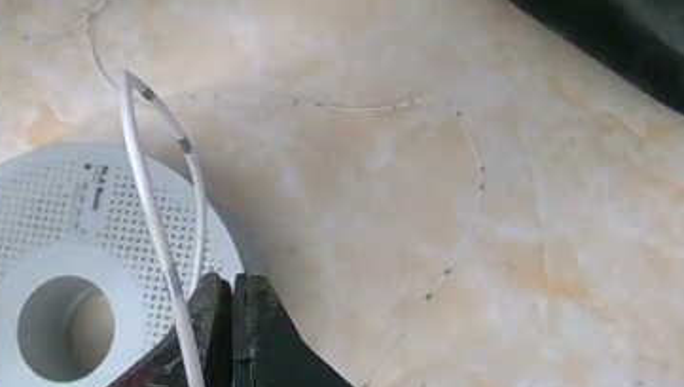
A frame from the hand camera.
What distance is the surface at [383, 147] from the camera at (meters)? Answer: 0.484 meters.
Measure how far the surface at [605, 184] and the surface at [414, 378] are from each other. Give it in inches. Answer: 5.9 inches.
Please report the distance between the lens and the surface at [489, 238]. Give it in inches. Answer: 18.4 inches.
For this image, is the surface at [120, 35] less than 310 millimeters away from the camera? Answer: No.
